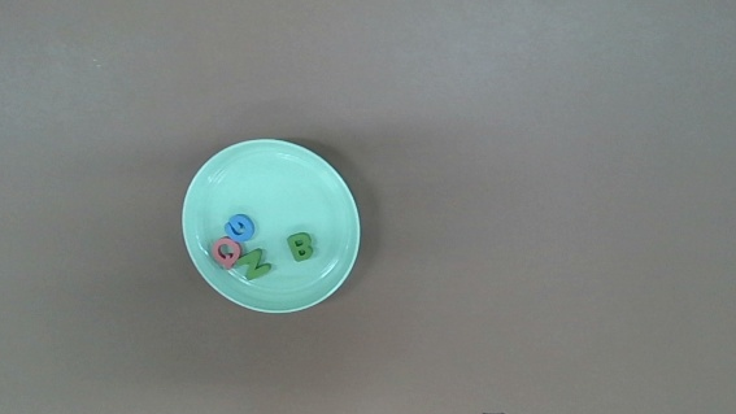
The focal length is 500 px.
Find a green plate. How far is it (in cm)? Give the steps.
Pixel: (273, 181)
Edges: (183, 226), (358, 226)
Apparent size = 358 - 183 = 175 px
Real size: about 19.7 cm
Depth = focal length * real size / apparent size = 500 * 19.7 / 175 = 56.3 cm
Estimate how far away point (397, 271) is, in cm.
58.4
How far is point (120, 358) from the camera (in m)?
0.649
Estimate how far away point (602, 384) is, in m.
0.606
